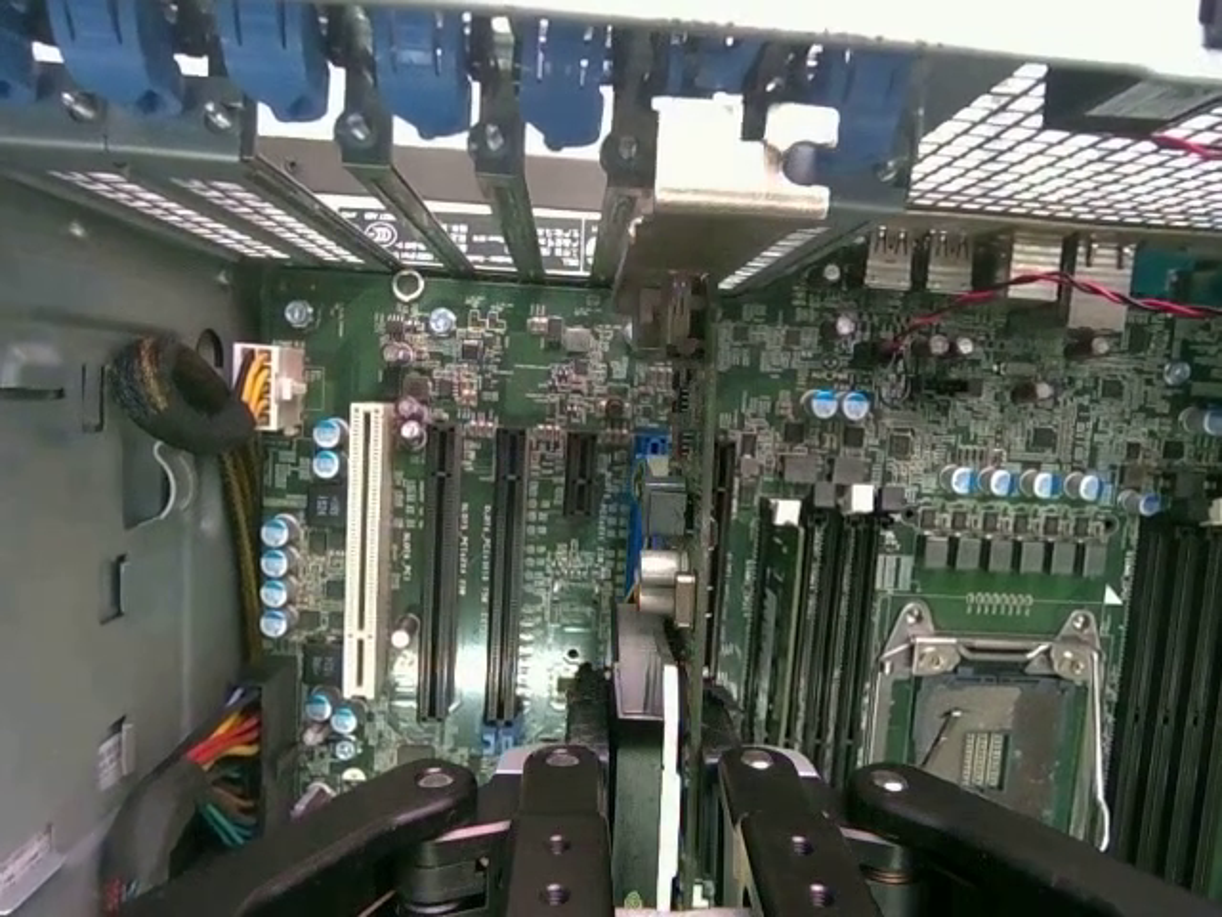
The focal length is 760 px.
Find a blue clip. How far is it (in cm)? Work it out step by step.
Position in the image: (430, 58)
Opposite edges: (380, 75), (464, 68)
Size in the image = √((464 - 380)² + (75 - 68)²) = 84 px
True size ≈ 1.1 cm
Depth = focal length × true size / size in the image = 760 × 1.1 / 84 = 10.0 cm
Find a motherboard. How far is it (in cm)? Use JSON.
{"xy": [556, 365], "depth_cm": 22.4}
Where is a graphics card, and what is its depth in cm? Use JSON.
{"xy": [648, 734], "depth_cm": 12.5}
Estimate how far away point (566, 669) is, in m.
0.23
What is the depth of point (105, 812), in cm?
16.7
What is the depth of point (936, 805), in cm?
9.5
